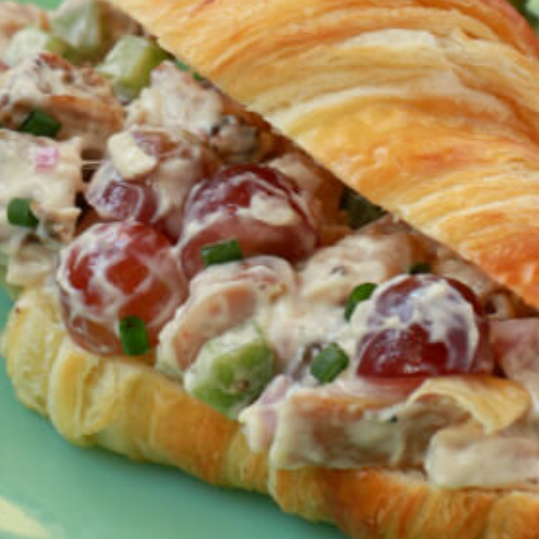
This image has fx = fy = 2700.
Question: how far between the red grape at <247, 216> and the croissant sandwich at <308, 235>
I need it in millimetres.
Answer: roughly 12mm

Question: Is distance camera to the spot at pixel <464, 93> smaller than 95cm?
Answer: Yes.

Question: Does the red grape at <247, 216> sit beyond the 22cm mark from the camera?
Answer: Yes.

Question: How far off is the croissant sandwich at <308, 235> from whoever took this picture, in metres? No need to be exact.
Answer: The croissant sandwich at <308, 235> sits about 0.47m away.

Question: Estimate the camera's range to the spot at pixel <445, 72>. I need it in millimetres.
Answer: Looks like 483mm.

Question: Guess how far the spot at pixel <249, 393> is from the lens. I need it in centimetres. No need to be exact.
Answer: Maybe 45cm.

